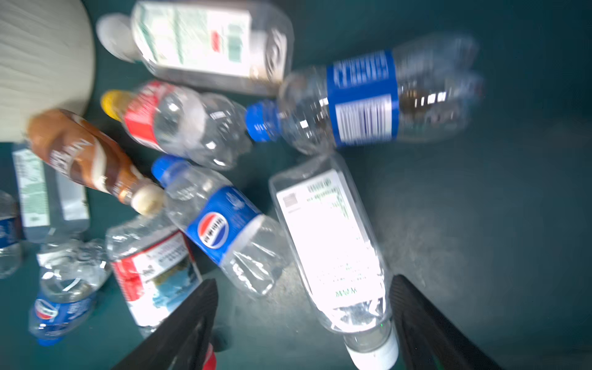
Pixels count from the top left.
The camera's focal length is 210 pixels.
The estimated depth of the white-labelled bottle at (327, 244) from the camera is 14 cm.
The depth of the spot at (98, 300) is 31 cm.
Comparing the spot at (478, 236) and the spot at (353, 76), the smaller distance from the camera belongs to the spot at (353, 76).
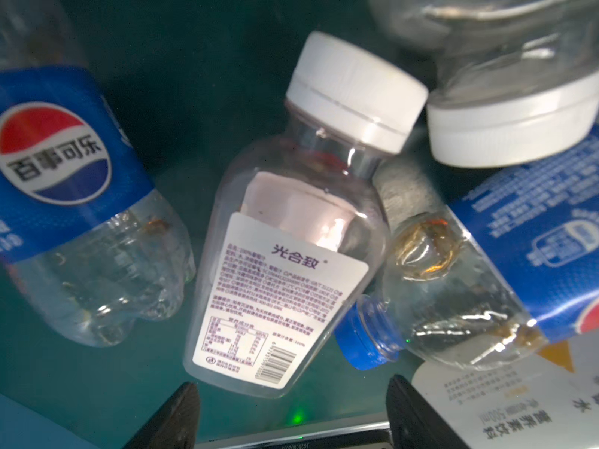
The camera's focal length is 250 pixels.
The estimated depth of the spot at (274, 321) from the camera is 11 cm.
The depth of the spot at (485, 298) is 9 cm.
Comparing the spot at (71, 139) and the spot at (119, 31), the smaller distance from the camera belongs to the spot at (71, 139).
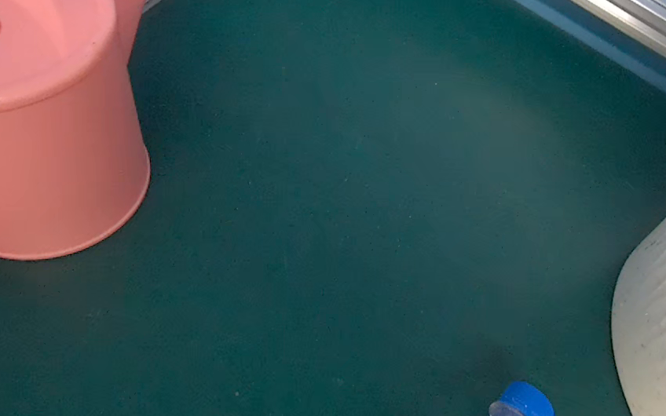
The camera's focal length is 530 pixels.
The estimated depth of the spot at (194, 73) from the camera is 39 cm.
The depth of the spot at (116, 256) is 32 cm.
